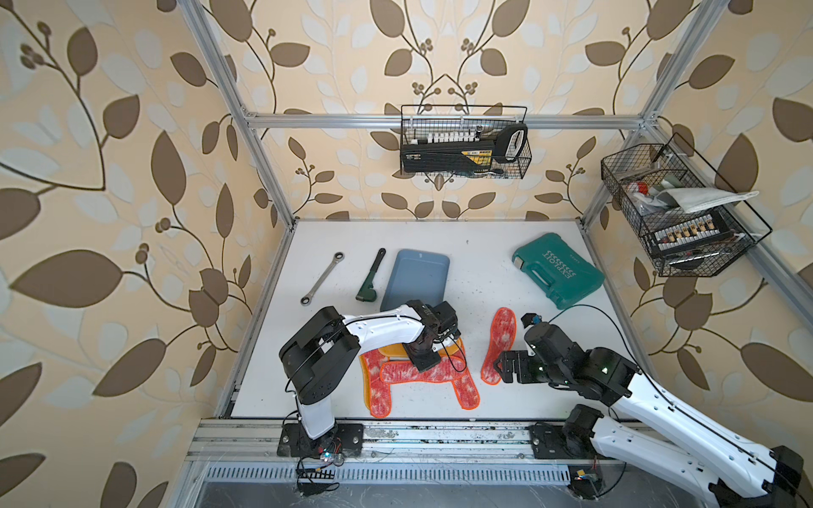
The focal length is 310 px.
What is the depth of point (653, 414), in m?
0.47
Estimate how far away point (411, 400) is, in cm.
82.1
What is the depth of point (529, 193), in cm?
115.9
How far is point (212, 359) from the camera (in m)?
0.84
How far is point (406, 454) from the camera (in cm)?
73.9
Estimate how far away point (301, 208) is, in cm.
123.8
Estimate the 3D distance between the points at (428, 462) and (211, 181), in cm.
89.4
